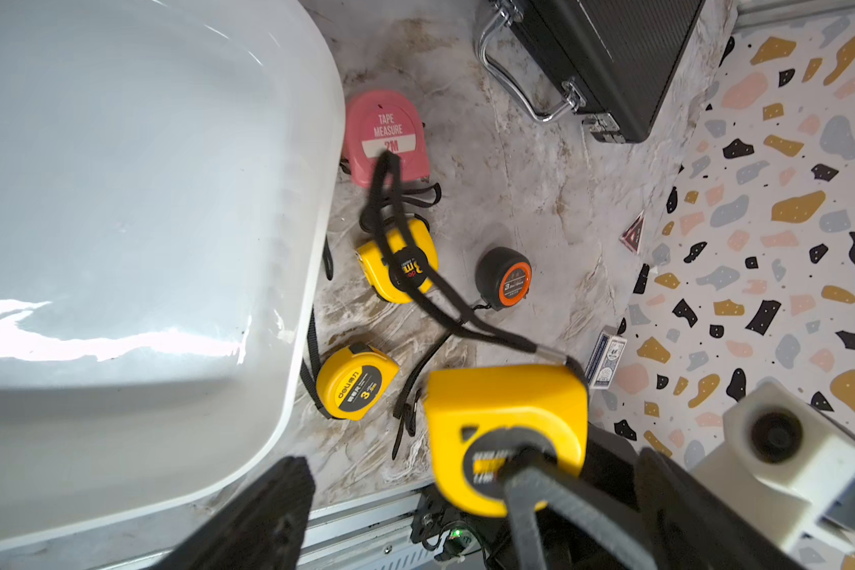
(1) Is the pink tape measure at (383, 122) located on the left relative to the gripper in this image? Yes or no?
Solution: Yes.
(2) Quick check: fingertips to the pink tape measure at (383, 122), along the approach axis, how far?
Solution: 18.8 cm from the fingertips.
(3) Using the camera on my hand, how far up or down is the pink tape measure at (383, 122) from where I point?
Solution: Move 7.2 cm up.
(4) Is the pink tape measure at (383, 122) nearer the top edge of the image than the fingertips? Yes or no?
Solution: Yes.
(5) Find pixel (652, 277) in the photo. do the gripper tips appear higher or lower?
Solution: The gripper tips are lower in the photo.
